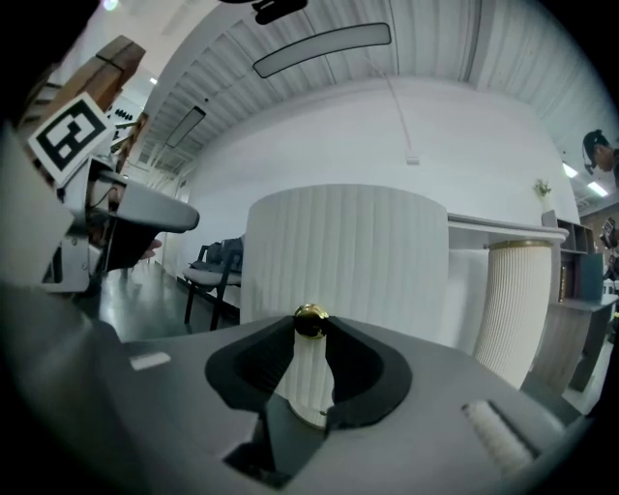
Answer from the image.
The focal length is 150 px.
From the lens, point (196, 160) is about 203.2cm away.
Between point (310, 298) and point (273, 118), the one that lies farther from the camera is point (273, 118).
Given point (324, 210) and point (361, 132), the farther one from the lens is point (361, 132).
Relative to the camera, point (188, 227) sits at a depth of 11.2cm.
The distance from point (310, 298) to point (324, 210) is 7.2cm.
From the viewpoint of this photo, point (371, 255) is 10.8cm away.
